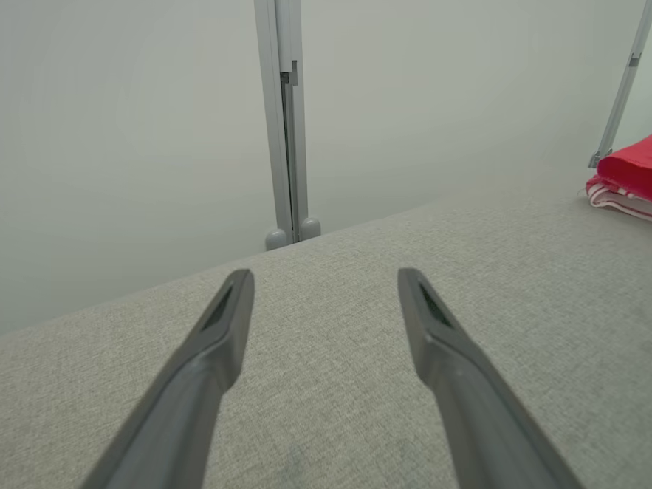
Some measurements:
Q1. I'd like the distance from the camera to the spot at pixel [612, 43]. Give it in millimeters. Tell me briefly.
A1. The depth is 901 millimetres.

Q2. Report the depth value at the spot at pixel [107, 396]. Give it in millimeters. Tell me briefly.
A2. Around 187 millimetres.

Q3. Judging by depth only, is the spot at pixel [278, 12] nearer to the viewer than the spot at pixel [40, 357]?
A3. No.

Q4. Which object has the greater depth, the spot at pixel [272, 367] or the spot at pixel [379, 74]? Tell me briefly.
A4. The spot at pixel [379, 74] is farther.

